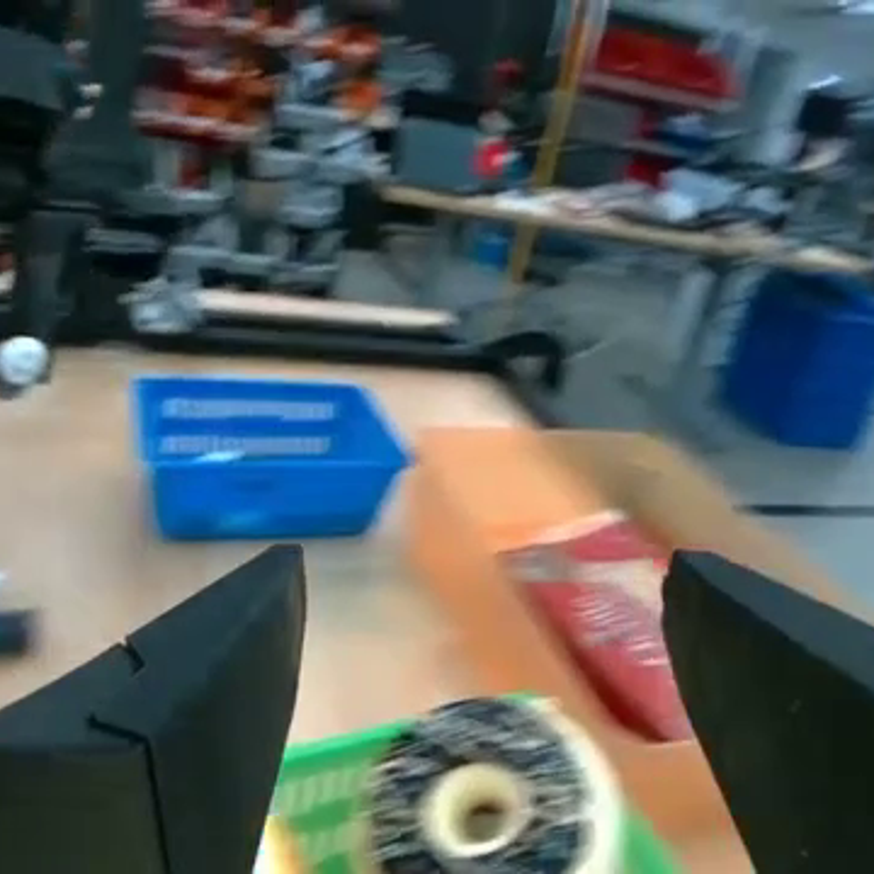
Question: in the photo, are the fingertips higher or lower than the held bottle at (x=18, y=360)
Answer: lower

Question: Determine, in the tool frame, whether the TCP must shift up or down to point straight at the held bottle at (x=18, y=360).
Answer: down

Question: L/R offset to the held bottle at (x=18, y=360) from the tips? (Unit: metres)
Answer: left: 0.173m

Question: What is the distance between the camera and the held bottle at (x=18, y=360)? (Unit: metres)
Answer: 0.326m

